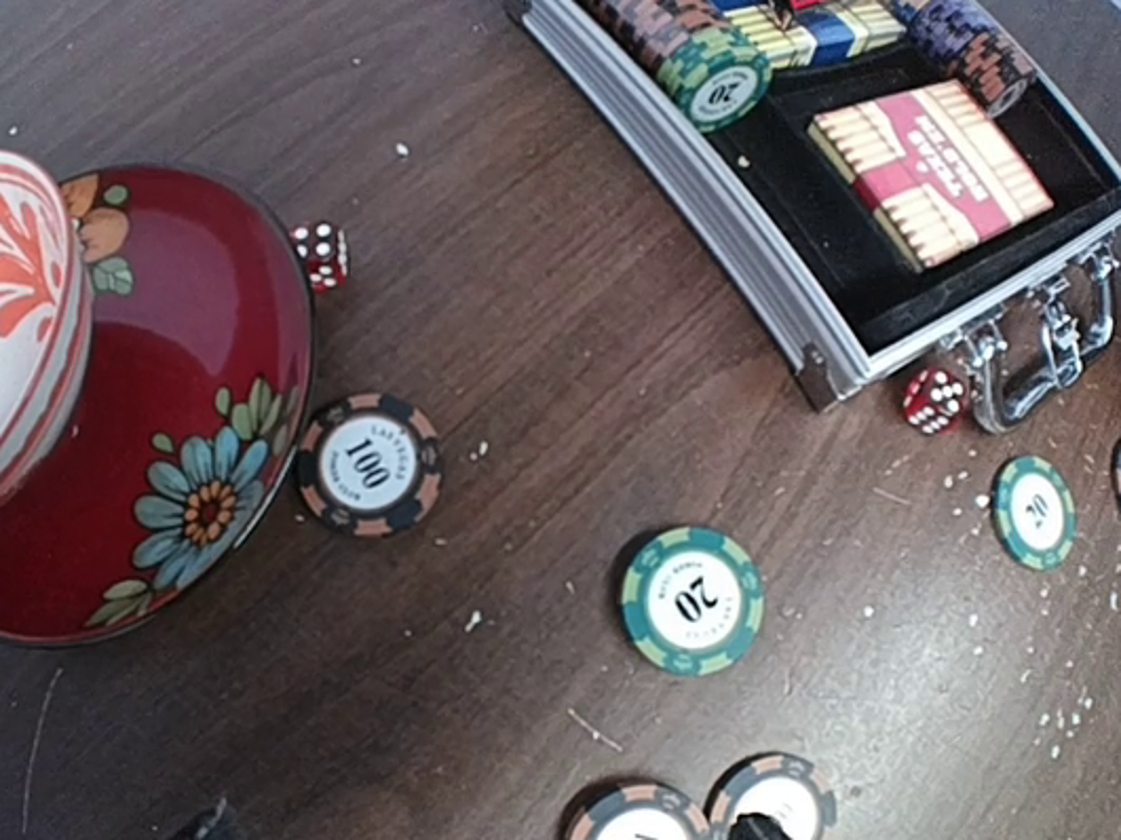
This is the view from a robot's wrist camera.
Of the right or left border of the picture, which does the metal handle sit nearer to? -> right
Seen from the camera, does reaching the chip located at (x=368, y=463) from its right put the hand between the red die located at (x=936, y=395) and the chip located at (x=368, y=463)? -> yes
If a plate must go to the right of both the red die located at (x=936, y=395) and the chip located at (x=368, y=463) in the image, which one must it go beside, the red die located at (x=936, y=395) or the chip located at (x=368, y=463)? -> the red die
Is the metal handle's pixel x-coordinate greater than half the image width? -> yes
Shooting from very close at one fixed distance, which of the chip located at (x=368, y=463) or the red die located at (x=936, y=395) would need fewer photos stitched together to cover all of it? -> the red die
